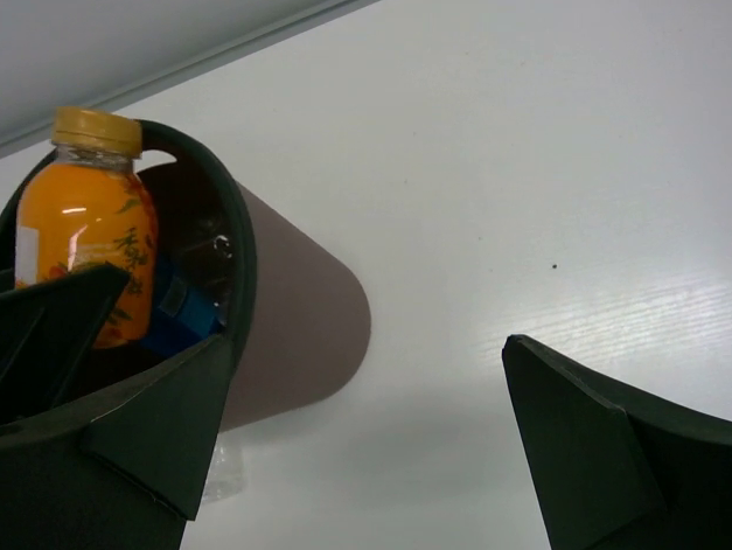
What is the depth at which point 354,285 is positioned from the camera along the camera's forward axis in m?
0.46

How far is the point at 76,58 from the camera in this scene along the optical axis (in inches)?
23.53

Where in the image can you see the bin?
(298, 311)

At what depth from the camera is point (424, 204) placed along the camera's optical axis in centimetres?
46.3

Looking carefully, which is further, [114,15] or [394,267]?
[114,15]

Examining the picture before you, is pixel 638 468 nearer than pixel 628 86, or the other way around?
pixel 638 468

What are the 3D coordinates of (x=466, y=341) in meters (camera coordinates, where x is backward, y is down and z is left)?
(-0.423, 0.062, -0.093)

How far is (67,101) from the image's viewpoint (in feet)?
2.16

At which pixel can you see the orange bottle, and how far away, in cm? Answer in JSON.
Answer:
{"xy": [81, 228], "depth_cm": 21.8}

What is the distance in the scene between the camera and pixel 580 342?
0.39m

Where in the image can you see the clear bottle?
(224, 471)

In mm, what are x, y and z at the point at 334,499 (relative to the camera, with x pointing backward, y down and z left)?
(-432, 213, 30)

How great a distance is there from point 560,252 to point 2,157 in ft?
2.56

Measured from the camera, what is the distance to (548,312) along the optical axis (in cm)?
40.6

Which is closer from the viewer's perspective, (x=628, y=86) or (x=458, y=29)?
(x=628, y=86)

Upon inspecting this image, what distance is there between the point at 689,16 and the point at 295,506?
0.59m

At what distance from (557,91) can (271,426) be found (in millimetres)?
438

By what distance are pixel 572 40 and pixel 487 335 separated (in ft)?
1.00

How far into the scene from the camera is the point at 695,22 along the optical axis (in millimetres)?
416

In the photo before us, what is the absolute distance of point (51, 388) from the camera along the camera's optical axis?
201 millimetres
